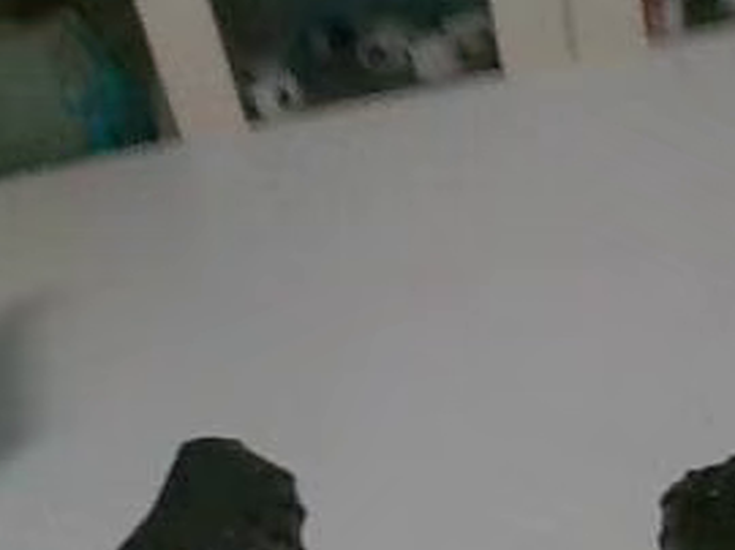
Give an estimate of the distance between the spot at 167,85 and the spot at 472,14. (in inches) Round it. 11
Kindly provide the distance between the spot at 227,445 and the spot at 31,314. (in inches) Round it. 14
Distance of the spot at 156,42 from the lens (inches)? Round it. 39
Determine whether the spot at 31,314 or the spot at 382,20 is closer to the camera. spot at 31,314
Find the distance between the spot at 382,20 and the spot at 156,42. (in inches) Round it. 8
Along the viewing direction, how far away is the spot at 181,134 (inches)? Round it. 40
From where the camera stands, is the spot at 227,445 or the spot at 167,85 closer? spot at 227,445
